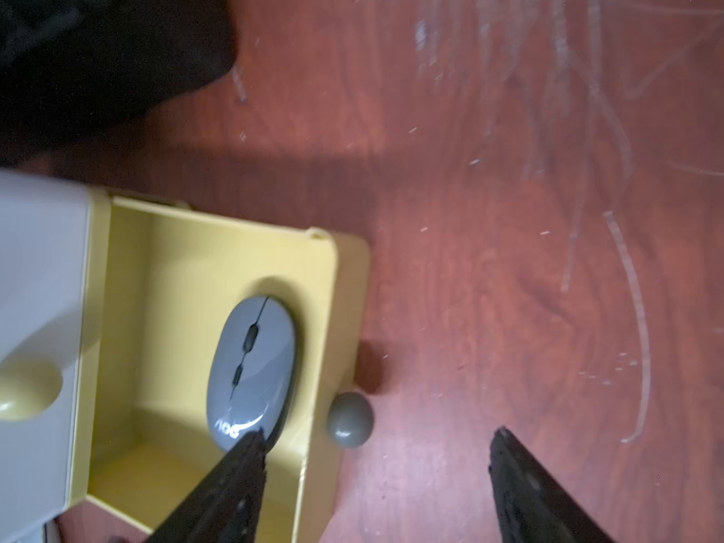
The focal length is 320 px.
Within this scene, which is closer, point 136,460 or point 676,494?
point 676,494

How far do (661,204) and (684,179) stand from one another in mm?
14

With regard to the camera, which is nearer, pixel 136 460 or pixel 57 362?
pixel 57 362

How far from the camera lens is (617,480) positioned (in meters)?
0.165

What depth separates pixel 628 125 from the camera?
0.156 m

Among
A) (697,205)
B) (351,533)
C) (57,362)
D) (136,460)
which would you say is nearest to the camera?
(697,205)

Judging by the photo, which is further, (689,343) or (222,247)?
(222,247)

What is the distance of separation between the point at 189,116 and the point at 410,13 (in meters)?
0.181

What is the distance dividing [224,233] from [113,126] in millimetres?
146

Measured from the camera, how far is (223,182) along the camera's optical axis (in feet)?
0.824

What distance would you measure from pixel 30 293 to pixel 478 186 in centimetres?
24.6

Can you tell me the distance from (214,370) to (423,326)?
141mm

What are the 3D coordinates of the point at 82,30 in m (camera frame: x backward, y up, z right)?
(-0.174, 0.118, -0.146)

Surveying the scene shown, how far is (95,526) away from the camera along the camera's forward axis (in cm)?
32.1

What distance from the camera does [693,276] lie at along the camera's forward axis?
0.149 metres

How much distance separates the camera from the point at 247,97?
241mm

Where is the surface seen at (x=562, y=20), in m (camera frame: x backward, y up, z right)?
(-0.165, 0.127, 0.109)

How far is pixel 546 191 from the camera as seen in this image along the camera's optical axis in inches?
6.75

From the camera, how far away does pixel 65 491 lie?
0.212 m

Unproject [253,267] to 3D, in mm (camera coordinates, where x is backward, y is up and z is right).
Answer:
(-244, 3, -80)

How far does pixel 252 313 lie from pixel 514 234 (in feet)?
0.564

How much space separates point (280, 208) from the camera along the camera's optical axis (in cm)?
23.4

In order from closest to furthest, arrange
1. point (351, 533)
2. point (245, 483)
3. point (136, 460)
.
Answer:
1. point (245, 483)
2. point (351, 533)
3. point (136, 460)
